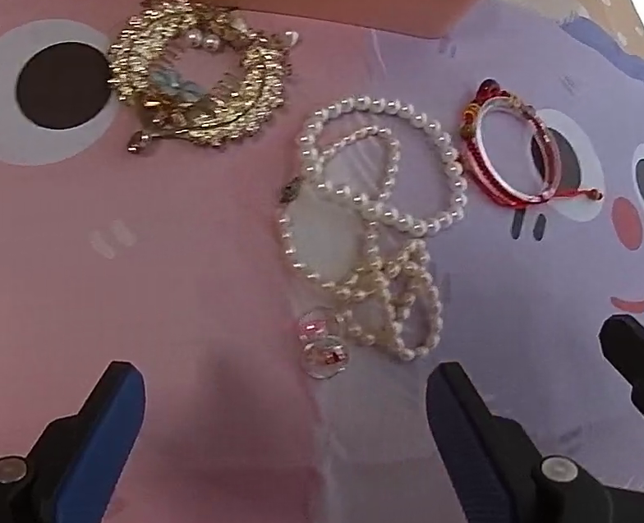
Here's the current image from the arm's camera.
farther from camera: the spot at (140, 202) than the spot at (595, 89)?
=> Nope.
Report the depth value at the spot at (10, 286). A rough figure will do.
=> 15 centimeters from the camera.
How much farther off is the spot at (404, 42) than the spot at (177, 199)? A rough figure will do.
=> The spot at (404, 42) is 6 centimeters farther back.
